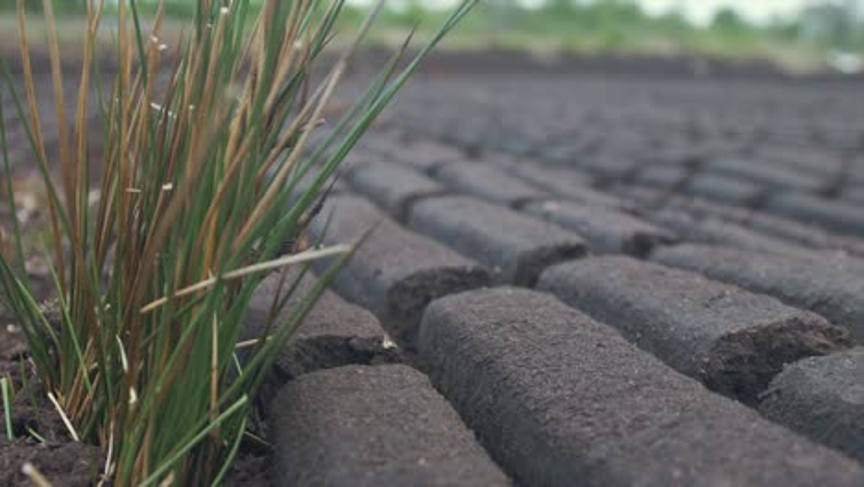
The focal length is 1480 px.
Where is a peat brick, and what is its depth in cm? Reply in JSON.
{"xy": [696, 320], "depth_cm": 130.9}
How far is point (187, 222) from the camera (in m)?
1.062
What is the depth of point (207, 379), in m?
1.055
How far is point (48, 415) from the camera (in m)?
1.190
